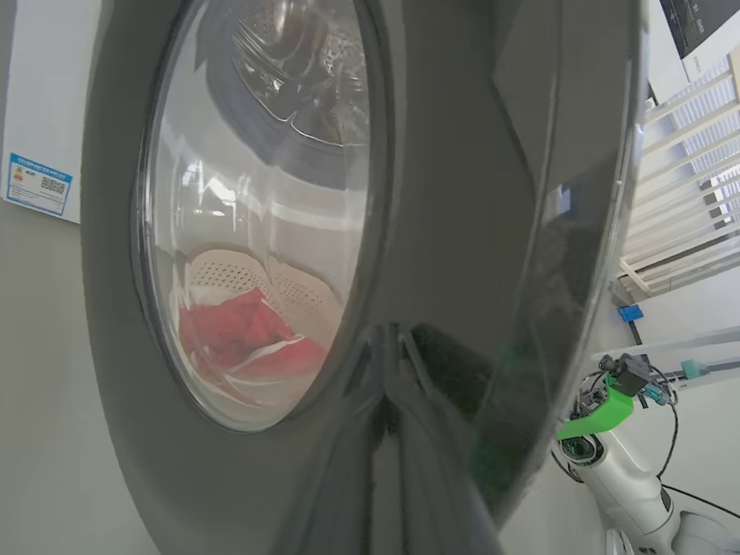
(1) For this image, determine the depth of the spot at pixel (71, 442). Measure in centimetres.
Solution: about 48.4 centimetres
(2) What distance separates the spot at pixel (26, 395) from the camera, in centimetres?
Solution: about 47.3 centimetres
(3) Depth estimate for the spot at pixel (17, 474), please. Measure in centimetres.
Solution: about 44.0 centimetres
(4) i need the depth for the spot at pixel (30, 337)
Measure in centimetres.
Solution: about 49.9 centimetres
